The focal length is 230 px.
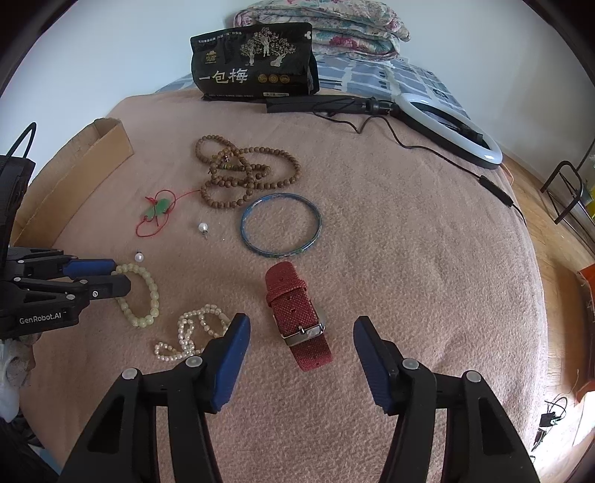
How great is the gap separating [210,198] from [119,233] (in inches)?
4.46

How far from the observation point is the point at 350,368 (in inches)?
5.52

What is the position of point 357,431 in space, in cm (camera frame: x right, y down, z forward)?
(3.9, 11.6, 11.7)

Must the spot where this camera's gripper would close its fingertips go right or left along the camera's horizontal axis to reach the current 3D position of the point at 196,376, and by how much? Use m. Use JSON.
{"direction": "left", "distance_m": 0.037}

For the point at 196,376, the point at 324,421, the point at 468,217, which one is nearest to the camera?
the point at 196,376

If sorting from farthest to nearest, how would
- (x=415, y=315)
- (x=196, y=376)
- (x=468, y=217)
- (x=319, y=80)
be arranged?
(x=319, y=80) > (x=468, y=217) > (x=415, y=315) > (x=196, y=376)

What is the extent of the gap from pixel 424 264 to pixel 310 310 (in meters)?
0.131

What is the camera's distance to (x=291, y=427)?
0.120 metres

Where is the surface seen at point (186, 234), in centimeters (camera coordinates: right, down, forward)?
(-10.3, -2.2, 19.0)

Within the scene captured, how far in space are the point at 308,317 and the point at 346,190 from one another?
157 mm

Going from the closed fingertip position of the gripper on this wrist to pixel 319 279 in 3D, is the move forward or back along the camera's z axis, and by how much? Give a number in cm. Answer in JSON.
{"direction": "forward", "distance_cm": 4.3}

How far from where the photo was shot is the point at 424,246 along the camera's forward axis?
0.626 ft

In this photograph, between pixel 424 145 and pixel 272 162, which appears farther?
pixel 424 145

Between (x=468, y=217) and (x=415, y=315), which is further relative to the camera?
(x=468, y=217)

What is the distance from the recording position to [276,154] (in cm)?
25.0

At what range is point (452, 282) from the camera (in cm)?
17.2

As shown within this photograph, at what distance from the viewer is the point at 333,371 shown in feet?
0.457

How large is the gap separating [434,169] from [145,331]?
0.371 m

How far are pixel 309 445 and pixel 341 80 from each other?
2.311 feet

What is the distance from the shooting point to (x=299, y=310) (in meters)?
0.106

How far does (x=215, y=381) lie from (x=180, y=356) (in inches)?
3.64

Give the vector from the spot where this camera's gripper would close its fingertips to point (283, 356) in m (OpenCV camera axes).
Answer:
(-0.012, 0.030, 0.015)

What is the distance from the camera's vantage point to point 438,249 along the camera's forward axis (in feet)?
0.620

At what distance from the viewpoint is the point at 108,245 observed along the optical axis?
0.182 m

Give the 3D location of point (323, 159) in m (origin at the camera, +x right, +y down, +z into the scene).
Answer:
(0.028, -0.113, 0.247)

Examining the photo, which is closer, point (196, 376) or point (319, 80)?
point (196, 376)

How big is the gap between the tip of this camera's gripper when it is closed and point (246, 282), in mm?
60
